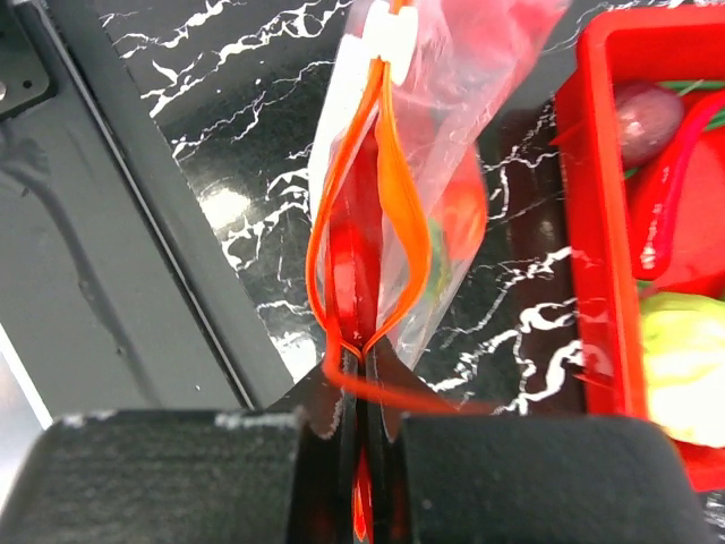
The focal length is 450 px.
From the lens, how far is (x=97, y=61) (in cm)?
32.5

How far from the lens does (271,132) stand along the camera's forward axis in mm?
329

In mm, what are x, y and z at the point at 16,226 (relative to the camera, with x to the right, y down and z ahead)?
(-249, -36, 312)

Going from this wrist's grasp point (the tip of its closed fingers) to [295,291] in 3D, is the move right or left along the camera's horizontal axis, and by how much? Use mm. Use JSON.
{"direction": "left", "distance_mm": 51}

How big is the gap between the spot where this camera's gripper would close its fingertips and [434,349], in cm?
19.2

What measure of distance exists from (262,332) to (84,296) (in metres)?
0.128

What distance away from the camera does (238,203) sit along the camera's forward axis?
0.326 m

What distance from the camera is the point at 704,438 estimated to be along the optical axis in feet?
0.851

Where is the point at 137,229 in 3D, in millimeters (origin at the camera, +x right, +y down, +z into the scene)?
(-166, -34, 320)

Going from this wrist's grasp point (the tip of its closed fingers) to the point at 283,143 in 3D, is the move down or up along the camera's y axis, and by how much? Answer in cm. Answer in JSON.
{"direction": "up", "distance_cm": 11.9}

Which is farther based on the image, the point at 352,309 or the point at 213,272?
the point at 213,272

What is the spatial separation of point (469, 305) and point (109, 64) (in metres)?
0.323

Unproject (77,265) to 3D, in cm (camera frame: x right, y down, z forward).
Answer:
(-20.7, -0.8, 31.4)

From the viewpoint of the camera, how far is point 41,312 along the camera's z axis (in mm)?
311

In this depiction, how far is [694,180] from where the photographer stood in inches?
13.62

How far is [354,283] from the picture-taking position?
115 mm

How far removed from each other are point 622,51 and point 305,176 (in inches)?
9.05

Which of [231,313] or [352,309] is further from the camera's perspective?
[231,313]

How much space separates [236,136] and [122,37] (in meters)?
0.112

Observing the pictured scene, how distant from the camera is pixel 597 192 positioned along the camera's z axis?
277 millimetres

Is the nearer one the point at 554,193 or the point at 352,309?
the point at 352,309

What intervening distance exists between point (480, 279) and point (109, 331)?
273 millimetres

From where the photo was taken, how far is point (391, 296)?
0.121 meters

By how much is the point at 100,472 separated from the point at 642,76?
0.399 metres

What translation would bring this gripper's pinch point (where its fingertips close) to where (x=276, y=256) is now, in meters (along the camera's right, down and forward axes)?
(-0.064, -0.034, 0.177)
